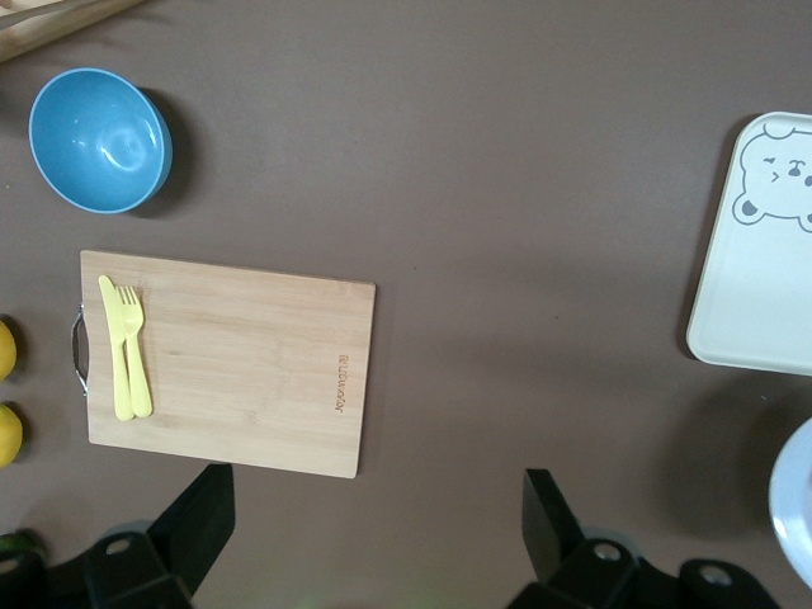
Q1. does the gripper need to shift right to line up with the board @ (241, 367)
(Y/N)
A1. N

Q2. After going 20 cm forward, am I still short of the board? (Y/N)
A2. Y

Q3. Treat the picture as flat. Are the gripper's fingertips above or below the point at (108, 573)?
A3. above

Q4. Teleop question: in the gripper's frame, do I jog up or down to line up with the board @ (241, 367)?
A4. down

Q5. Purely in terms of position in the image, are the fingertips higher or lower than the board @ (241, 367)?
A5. lower

